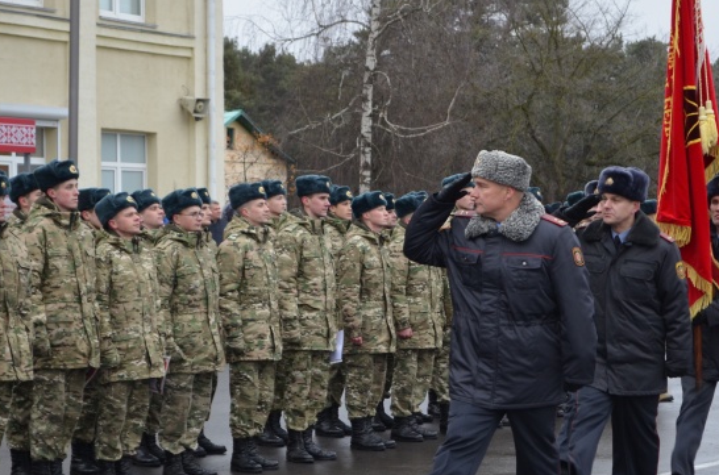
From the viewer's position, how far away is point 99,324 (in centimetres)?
1026

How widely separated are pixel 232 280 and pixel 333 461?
164 centimetres

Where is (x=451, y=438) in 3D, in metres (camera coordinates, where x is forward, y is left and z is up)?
(7.65, -0.46, -1.02)

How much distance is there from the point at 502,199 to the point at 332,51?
2410 cm

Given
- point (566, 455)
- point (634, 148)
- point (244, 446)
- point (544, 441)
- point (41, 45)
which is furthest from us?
point (634, 148)

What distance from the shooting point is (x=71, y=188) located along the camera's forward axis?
33.5 feet

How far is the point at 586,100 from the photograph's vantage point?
134 feet

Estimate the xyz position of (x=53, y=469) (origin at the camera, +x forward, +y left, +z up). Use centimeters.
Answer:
(1009, 203, -154)

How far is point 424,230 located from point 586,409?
6.47 ft

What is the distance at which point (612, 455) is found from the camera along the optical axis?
10.9m

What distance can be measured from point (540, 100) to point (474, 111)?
217 cm

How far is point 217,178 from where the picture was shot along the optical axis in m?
29.7

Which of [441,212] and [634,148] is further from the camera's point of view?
[634,148]

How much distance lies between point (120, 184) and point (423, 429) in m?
15.6

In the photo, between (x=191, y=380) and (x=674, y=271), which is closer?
(x=674, y=271)

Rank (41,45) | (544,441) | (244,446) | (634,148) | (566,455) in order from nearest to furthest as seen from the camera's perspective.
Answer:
(544,441) → (566,455) → (244,446) → (41,45) → (634,148)

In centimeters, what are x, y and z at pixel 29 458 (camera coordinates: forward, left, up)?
(1058, 230, -154)

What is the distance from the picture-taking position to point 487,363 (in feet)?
25.1

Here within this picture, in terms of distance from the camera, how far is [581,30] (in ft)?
136

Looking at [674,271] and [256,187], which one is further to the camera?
[256,187]

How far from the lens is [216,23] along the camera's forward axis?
1150 inches

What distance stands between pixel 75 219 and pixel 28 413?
137 cm

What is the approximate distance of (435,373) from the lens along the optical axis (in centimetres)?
1392
